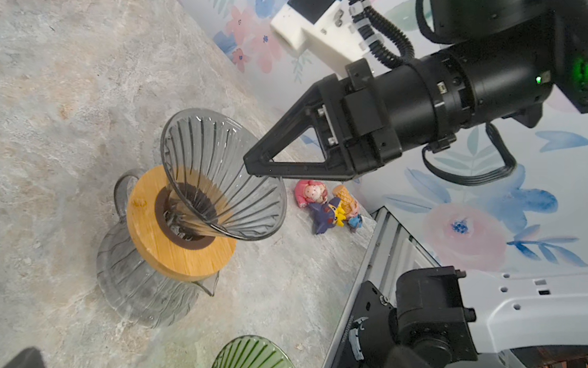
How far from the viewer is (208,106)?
57.0 centimetres

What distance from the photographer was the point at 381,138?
0.788 feet

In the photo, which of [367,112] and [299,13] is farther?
[299,13]

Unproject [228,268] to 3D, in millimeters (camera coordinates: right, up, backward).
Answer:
(-83, -96, -433)

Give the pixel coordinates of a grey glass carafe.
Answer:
[138,282]

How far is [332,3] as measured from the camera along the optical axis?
27.9 centimetres

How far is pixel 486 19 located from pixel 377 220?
1.671 feet

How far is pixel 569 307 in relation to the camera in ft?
1.269

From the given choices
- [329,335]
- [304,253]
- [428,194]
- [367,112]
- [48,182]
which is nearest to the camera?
[367,112]

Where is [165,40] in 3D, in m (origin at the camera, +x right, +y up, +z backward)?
(-0.229, 0.238, -0.585)

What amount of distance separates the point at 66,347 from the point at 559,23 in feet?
1.347

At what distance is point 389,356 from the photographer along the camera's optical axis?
102 mm

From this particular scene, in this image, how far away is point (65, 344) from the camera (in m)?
0.275

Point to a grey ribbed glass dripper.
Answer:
(213, 172)

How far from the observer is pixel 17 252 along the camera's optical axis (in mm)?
279

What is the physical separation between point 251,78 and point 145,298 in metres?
0.557

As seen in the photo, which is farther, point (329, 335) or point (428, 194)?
point (428, 194)

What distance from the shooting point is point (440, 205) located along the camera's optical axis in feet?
2.384

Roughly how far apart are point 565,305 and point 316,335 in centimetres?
24.3
